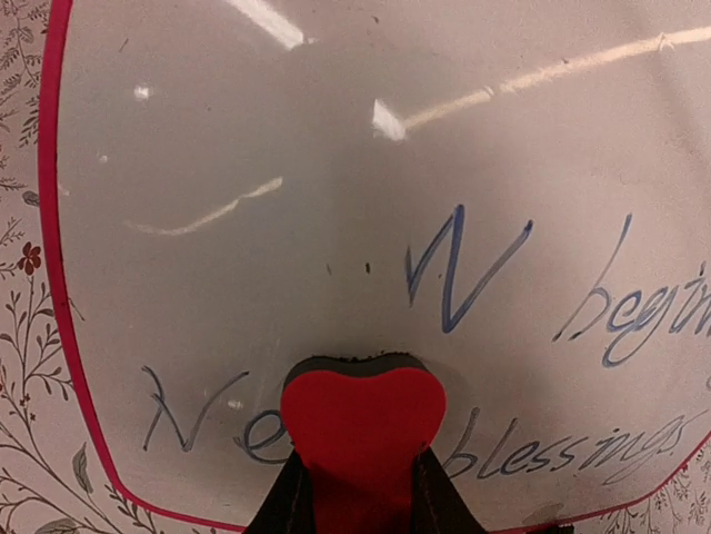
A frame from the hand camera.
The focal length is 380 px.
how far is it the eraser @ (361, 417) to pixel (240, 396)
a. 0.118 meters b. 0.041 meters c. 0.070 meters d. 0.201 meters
b. 0.041 meters
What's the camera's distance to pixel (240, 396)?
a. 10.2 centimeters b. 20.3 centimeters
a. 10.2 centimeters
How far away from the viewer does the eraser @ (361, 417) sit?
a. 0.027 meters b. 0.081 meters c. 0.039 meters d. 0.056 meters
b. 0.081 meters
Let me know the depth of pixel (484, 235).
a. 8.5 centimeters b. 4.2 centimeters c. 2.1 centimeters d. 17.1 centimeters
a. 8.5 centimeters
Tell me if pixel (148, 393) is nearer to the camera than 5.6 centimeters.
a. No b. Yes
a. No
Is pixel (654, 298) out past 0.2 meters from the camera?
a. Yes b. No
b. No
